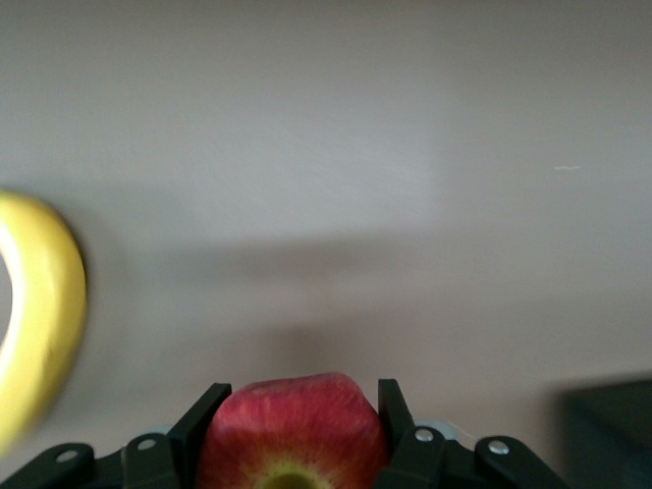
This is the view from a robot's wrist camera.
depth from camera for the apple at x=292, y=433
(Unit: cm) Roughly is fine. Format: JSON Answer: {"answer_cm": 12}
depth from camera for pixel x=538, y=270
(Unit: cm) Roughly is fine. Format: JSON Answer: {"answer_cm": 31}
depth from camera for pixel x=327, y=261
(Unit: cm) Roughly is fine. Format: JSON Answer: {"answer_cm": 30}
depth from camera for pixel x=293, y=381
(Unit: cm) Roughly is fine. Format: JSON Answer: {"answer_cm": 14}
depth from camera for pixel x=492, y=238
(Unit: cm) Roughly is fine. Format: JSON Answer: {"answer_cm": 31}
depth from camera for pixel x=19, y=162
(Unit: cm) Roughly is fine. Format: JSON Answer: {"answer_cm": 29}
